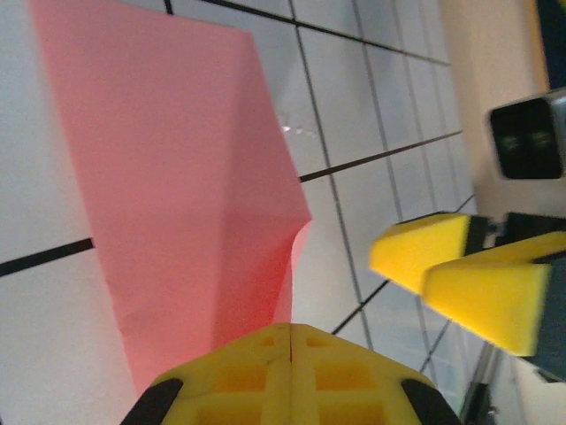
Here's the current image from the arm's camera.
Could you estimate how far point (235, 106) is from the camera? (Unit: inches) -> 7.1 inches
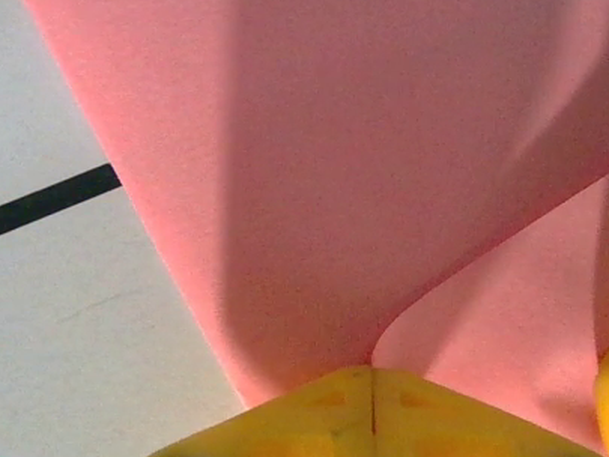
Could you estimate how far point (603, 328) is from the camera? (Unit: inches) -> 3.9 inches
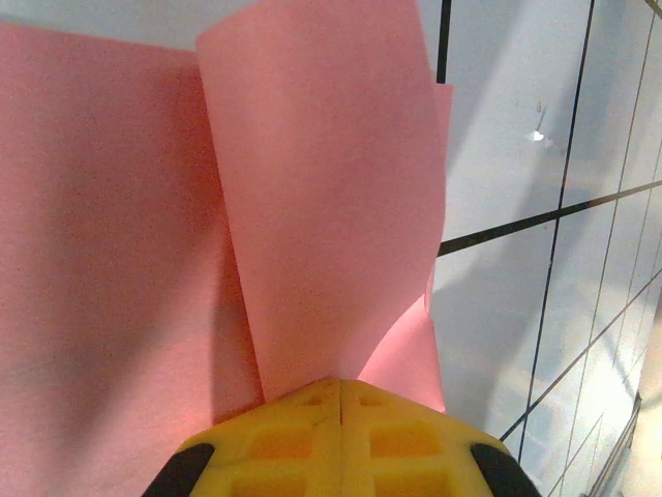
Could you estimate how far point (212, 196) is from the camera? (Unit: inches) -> 2.5 inches
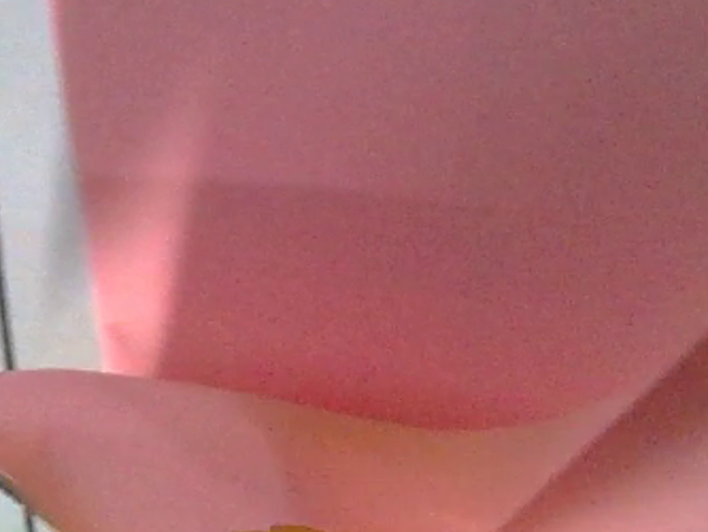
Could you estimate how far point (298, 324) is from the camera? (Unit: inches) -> 4.1 inches
